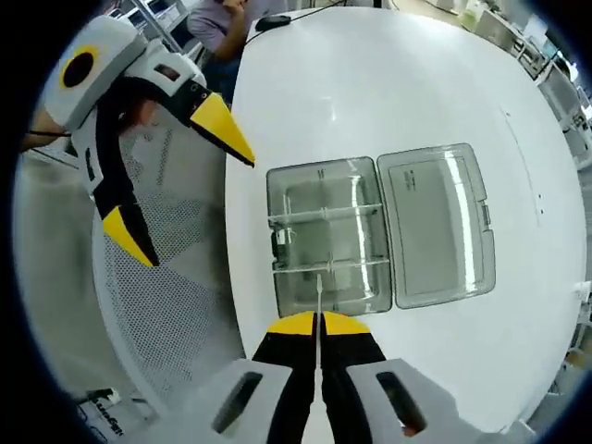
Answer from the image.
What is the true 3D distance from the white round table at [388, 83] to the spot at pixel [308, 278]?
It comes to 33.8 centimetres.
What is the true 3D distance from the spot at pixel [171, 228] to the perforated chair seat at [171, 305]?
It comes to 10.4 centimetres.
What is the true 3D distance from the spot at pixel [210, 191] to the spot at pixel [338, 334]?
It comes to 27.4 centimetres.
